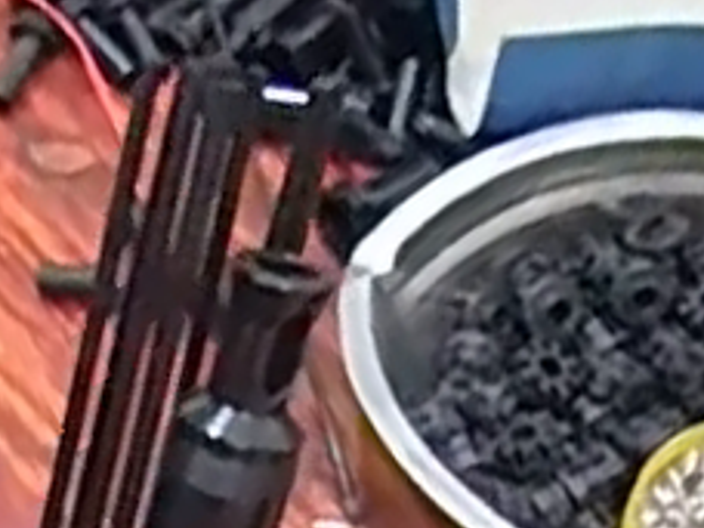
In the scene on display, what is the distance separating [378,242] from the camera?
21.22 inches

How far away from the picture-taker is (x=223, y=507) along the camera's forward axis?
0.238 meters

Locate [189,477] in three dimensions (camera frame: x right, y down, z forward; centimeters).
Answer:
(-2.1, 2.8, 23.7)

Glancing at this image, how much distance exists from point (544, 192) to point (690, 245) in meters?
0.046

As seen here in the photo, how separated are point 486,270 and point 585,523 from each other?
8.9 cm

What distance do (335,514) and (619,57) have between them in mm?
169

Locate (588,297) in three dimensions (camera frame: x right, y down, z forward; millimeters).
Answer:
(71, 10, 563)

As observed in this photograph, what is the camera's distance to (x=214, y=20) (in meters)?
0.657

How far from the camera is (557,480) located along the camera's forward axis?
1.720 feet

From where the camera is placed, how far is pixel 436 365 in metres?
0.544

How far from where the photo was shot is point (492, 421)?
0.532 m

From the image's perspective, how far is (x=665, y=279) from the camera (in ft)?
1.855

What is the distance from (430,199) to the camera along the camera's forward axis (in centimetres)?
55.1

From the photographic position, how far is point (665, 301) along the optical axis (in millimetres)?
562

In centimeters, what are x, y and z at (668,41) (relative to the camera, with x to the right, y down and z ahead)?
(9.7, -6.9, 57.9)
